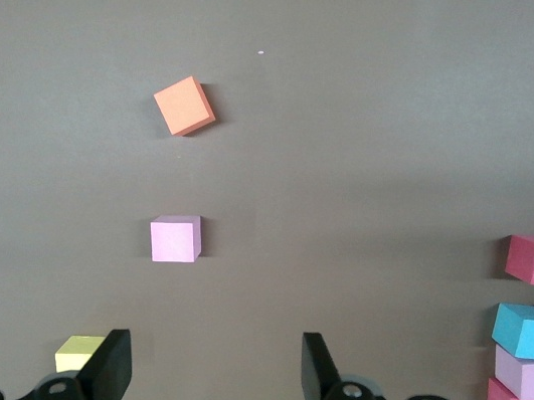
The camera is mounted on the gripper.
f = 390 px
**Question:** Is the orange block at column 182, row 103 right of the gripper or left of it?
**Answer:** left

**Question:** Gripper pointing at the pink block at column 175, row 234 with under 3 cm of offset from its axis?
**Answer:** no

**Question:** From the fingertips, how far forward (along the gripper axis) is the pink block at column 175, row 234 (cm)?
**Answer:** ~40.8 cm

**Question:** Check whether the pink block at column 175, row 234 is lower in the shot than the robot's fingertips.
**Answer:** no

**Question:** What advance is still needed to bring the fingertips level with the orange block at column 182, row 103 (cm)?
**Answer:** ~38.6 cm

